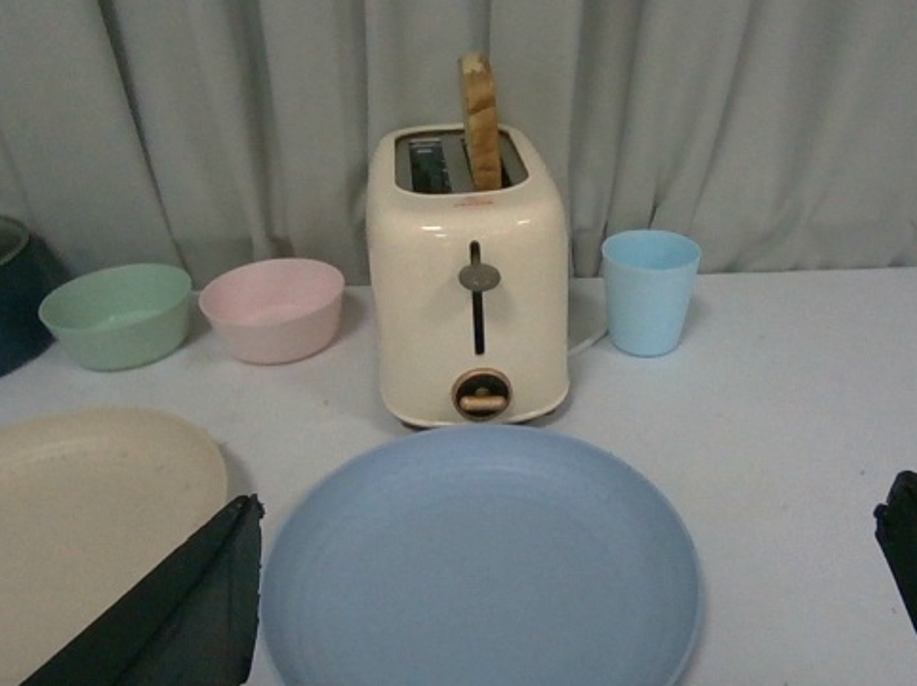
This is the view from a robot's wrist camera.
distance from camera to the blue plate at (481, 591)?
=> The depth is 40.8 cm.
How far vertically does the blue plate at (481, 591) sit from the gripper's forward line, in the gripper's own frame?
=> Nudge it 25.7 cm down.
